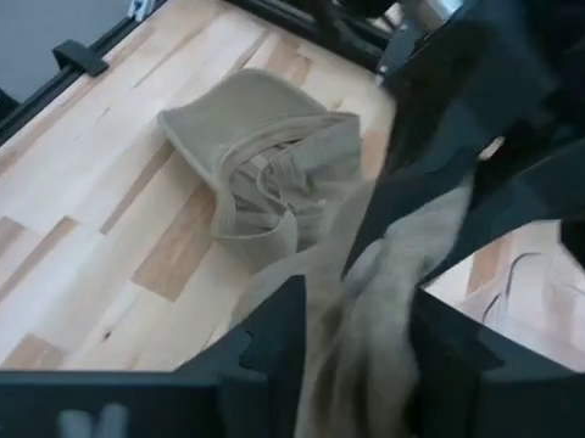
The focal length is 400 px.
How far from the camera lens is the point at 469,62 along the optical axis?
0.10m

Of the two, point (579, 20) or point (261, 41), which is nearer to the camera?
point (579, 20)

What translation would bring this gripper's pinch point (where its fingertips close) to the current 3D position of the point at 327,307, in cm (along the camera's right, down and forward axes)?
(-0.6, 0.3, -1.0)

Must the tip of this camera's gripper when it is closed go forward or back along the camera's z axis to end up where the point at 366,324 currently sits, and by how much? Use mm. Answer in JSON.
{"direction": "back", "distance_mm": 21}

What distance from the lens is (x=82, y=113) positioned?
43.7 centimetres

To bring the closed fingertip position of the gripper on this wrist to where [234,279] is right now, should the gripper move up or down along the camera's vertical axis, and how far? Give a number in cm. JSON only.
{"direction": "down", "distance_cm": 3.9}

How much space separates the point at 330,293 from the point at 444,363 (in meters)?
0.04

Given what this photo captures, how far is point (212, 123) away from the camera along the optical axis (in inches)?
17.57

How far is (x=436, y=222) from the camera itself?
0.360 ft

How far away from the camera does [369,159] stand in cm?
48.4

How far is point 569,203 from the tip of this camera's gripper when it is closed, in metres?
0.07

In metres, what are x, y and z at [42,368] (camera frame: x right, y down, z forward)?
(-0.200, 0.119, 0.321)

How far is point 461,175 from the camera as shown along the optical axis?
0.11 meters

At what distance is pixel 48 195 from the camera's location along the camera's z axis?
0.39 metres

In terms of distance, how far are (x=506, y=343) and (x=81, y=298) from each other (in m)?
0.36

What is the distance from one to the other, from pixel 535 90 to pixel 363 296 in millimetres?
71

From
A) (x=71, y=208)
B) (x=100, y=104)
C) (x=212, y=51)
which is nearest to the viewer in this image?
(x=71, y=208)

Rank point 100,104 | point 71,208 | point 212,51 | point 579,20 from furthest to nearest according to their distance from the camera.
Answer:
point 212,51
point 100,104
point 71,208
point 579,20

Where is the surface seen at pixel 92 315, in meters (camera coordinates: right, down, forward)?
(-0.172, 0.084, 0.346)

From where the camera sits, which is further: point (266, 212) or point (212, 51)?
point (212, 51)

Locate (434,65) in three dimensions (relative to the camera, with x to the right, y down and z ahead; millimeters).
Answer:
(39, -43, 108)

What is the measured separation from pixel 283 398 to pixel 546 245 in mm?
513

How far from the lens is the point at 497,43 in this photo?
9.7cm

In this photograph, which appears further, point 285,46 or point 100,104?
point 285,46

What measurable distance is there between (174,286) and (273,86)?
0.25 meters

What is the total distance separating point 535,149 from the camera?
0.11 m
